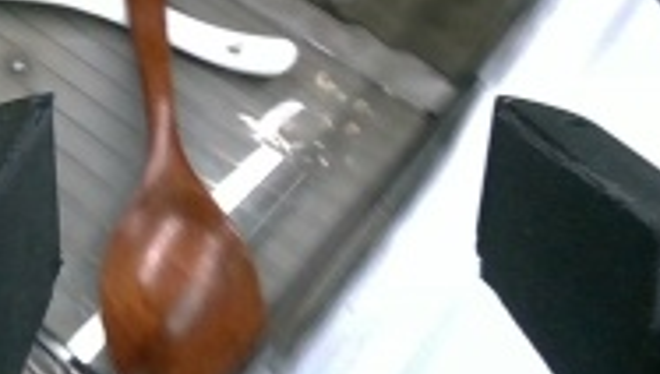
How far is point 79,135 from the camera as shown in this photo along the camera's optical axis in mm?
232

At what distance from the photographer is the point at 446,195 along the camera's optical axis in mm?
245

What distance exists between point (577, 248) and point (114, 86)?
0.19m

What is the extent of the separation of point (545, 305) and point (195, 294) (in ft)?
0.38

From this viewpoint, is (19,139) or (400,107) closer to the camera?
(19,139)

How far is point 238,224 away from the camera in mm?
226

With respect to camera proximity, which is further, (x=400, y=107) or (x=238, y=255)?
(x=400, y=107)

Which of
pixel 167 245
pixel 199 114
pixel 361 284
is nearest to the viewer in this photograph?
pixel 167 245

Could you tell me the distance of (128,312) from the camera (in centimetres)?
18.7

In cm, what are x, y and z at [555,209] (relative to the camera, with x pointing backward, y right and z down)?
(-8.9, 2.4, 0.2)

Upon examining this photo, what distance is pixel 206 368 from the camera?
0.603ft

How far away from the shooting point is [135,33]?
24.6 cm

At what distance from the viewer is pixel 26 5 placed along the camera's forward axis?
25.6 cm

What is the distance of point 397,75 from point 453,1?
4.0cm

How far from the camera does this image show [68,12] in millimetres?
258

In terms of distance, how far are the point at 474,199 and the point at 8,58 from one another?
0.16 metres

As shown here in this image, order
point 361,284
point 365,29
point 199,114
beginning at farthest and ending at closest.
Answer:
point 365,29, point 199,114, point 361,284

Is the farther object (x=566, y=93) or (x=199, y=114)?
(x=566, y=93)

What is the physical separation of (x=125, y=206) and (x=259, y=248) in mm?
41

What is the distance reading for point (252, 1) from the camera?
0.897ft

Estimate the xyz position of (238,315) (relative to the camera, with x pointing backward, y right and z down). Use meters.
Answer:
(-0.193, -0.023, 0.032)

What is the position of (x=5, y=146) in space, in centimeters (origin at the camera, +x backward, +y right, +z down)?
(-8.1, -3.6, -0.4)
